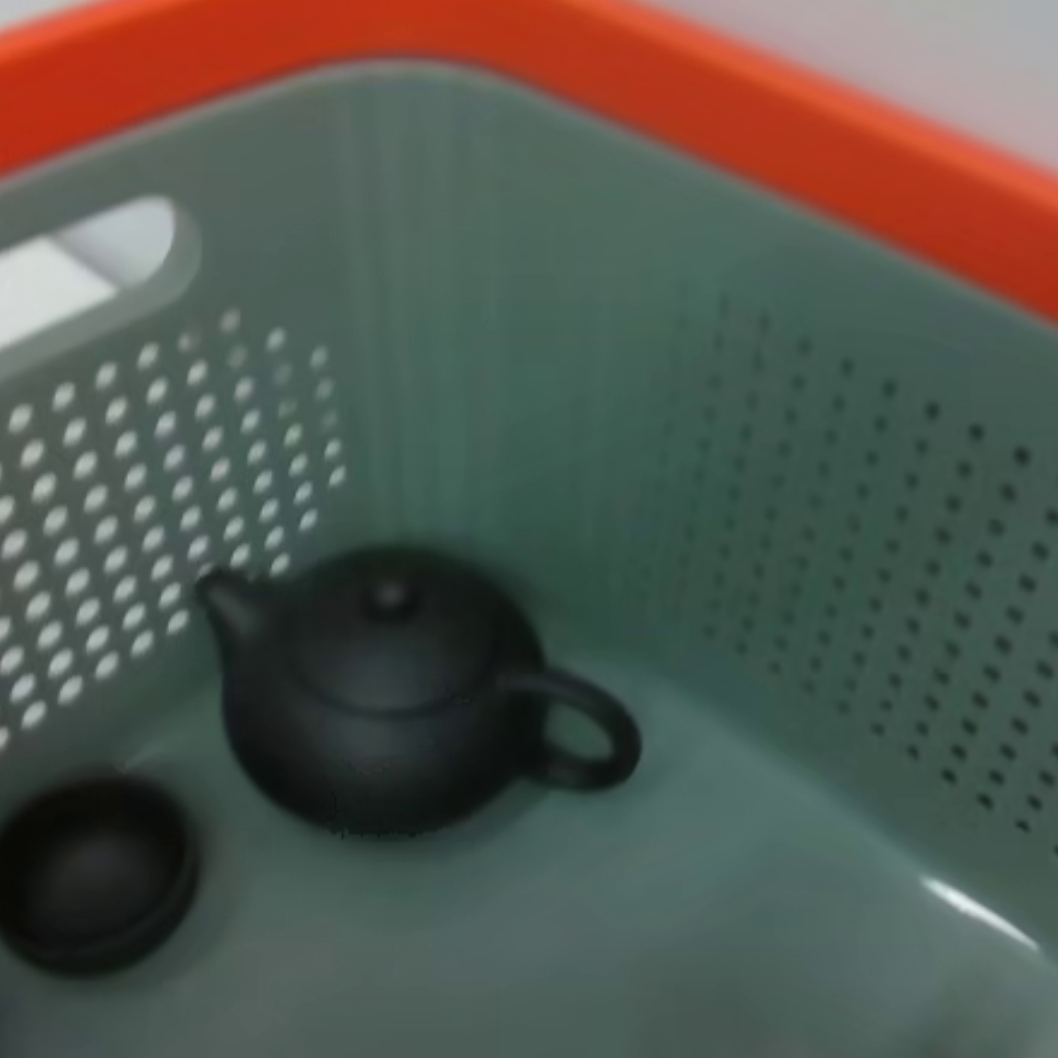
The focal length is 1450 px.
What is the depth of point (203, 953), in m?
0.35
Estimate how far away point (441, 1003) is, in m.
0.35
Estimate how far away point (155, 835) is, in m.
0.35
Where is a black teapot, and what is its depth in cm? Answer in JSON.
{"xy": [393, 686], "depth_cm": 34.8}
